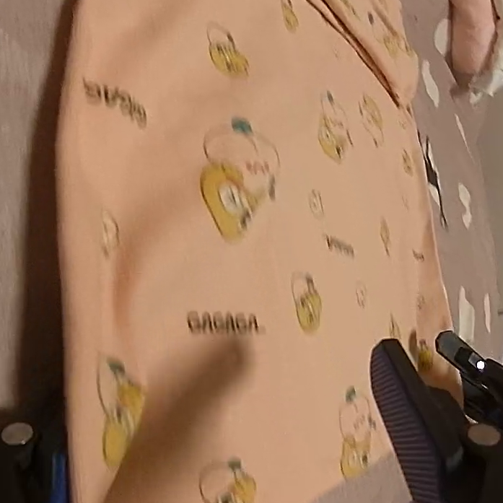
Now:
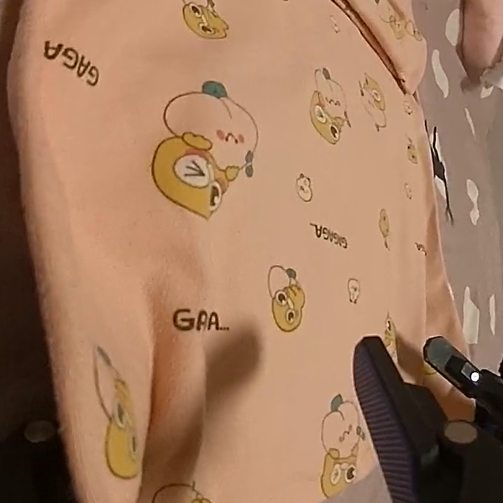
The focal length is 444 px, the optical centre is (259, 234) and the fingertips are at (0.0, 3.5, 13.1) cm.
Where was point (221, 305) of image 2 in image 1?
[254, 310]
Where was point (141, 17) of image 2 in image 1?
[176, 60]
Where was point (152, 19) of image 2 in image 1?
[185, 61]
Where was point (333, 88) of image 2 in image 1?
[336, 110]
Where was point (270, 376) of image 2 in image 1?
[294, 371]
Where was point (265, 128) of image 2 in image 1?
[283, 154]
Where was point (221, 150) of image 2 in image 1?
[250, 179]
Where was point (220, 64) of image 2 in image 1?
[243, 98]
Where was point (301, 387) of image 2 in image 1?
[320, 381]
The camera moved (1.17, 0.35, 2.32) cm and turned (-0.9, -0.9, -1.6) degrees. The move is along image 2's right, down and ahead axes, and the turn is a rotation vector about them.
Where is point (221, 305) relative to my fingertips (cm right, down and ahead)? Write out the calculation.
Same point in image 1: (254, 310)
Lens distortion: small
Without the rotation = (254, 310) rotated by (0.9, 0.9, 1.6) degrees = (259, 303)
Disparity in x = 259 - 221 = 38 px
Pixels from centre = 259 - 259 = 0 px
Depth = (focal length * move right - pixels from centre * move ahead) / disparity = (444 * 1.17 - 0 * 2.32) / 38 = (519.48 - 0) / 38 = 519.48 / 38 = 13.7 cm
Right of the camera = (x - centre x) * depth / focal length = (221 - 259) * 13.7 / 444 = -1.2 cm
Down from the camera = (y - centre y) * depth / focal length = (305 - 234) * 13.7 / 444 = 2.2 cm
From the fingertips = (right, down, depth) - fingertips = (-1.2, 2.2, 13.7) - (0.0, 3.5, 13.1) = (-1.2, -1.3, 0.6) cm
Between the fingers? maybe
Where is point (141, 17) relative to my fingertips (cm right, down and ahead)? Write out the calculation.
Same point in image 1: (176, 60)
Lens distortion: too large to triangulate
Depth by eye: about 12.0 cm
Right of the camera: about -3.6 cm
Down from the camera: about -6.6 cm
From the fingertips = (right, down, depth) - fingertips = (-3.6, -6.6, 12.0) - (0.0, 3.5, 13.1) = (-3.6, -10.1, -1.1) cm
Between the fingers? no
